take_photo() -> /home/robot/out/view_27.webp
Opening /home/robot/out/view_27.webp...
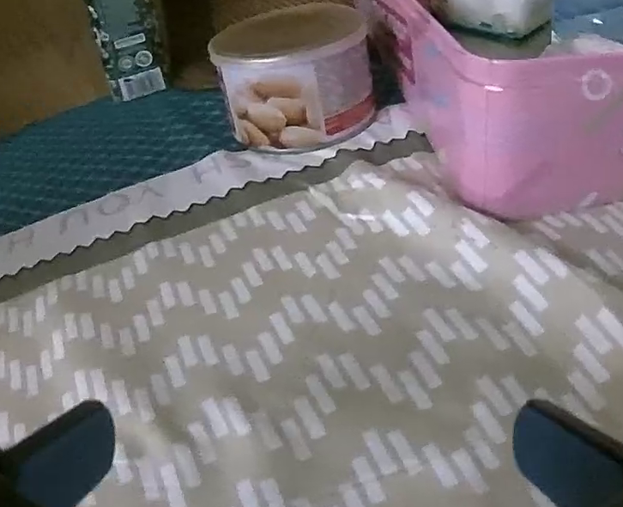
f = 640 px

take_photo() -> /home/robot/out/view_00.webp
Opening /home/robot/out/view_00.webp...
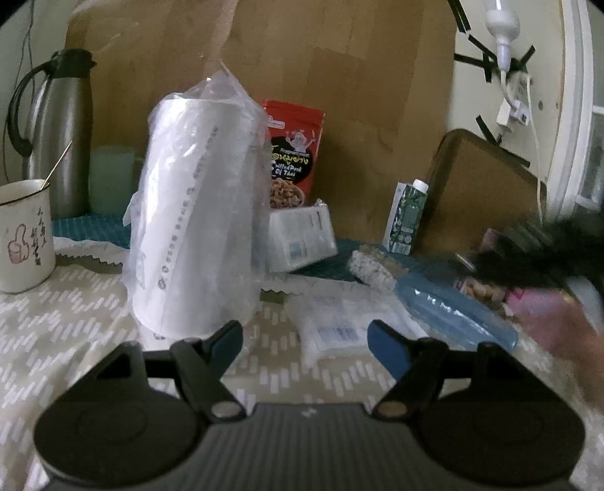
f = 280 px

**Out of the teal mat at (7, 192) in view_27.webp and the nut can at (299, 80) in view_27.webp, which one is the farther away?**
the teal mat

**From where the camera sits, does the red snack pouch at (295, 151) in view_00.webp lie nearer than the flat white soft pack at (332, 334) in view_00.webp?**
no

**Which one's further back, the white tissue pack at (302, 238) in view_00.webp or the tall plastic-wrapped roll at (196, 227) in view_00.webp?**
the white tissue pack

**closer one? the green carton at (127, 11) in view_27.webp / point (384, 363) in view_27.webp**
point (384, 363) in view_27.webp

